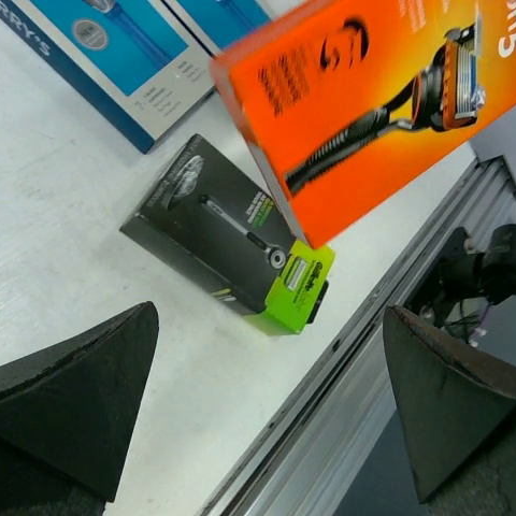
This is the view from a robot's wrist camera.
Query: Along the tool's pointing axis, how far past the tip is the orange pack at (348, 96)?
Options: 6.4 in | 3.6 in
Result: 3.6 in
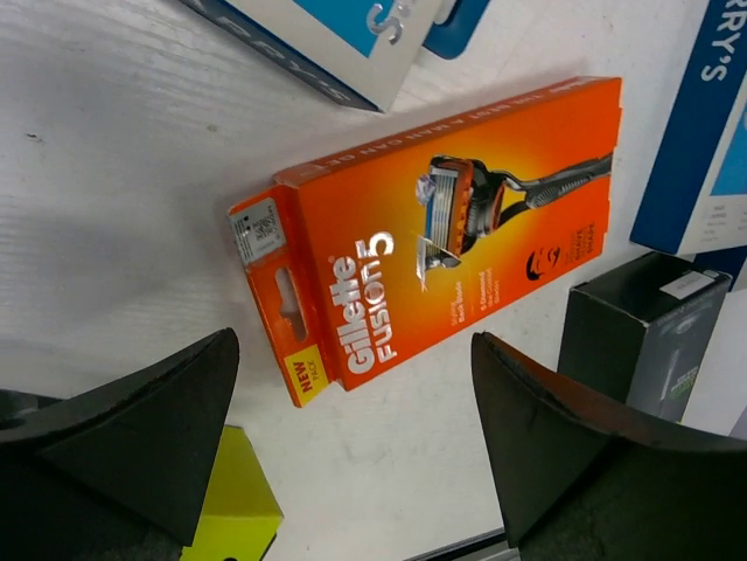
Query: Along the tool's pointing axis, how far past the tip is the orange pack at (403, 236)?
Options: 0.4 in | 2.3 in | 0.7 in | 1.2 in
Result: 2.3 in
